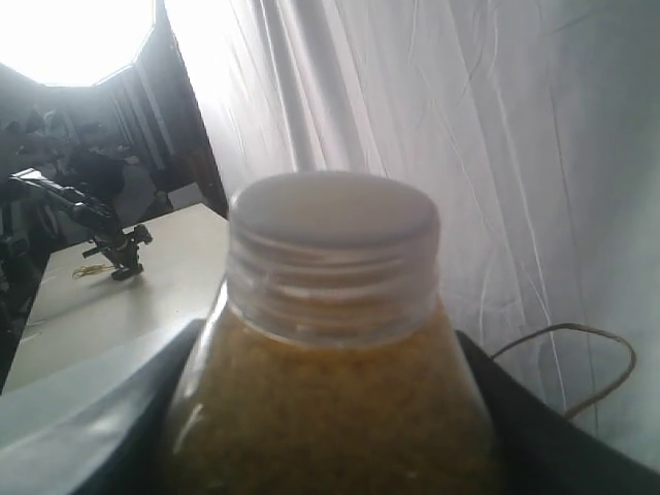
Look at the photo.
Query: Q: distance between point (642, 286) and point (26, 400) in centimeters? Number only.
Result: 112.0
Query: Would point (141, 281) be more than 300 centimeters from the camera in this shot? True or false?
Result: False
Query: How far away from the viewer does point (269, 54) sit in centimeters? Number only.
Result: 117.4
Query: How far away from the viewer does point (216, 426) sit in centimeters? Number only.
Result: 7.5
